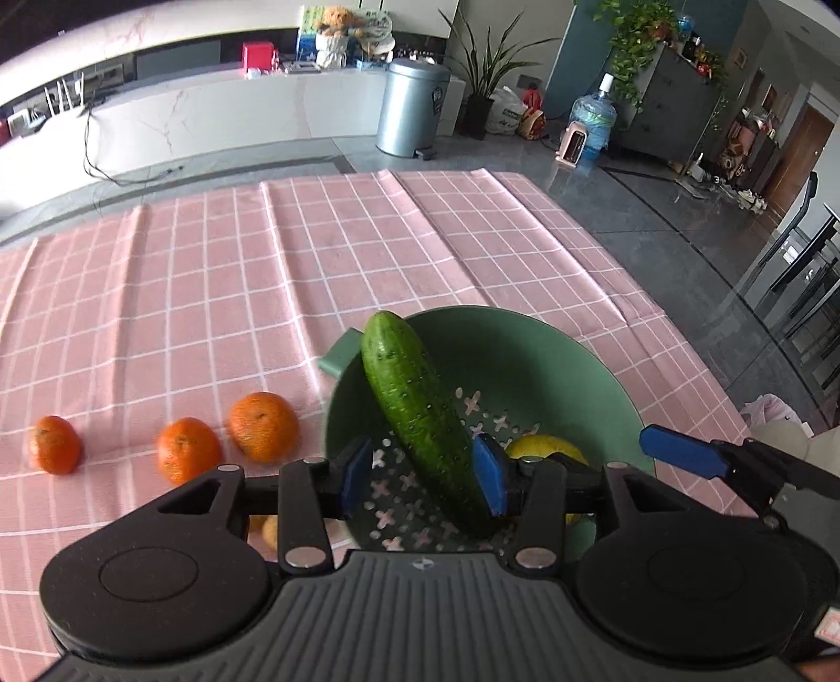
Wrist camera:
[request] If a bug swapped left and right in a detector, which object would it wrongly call the left one, the green colander or the green cucumber?
[reply] The green colander.
[request] Would the test x > width / 2 evaluate to true for the green colander?
[reply] Yes.
